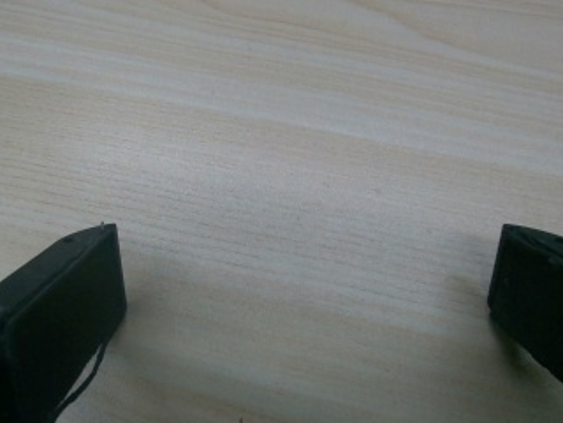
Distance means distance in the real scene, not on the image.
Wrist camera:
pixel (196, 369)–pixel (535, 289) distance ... 7.5 centimetres
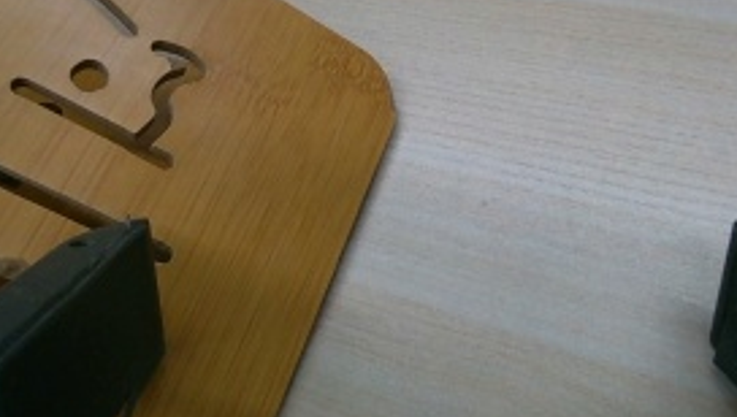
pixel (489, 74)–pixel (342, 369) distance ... 7.3 centimetres
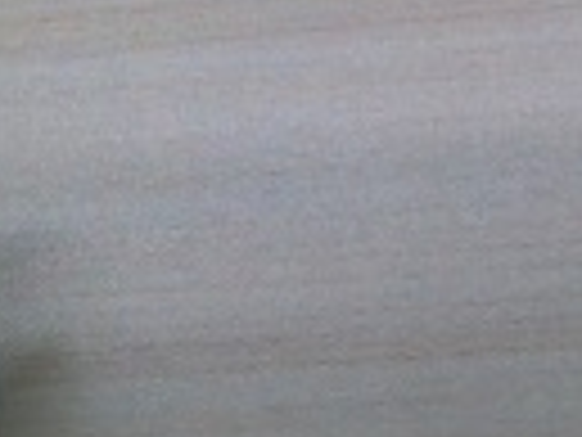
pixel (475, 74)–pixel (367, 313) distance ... 3.4 centimetres
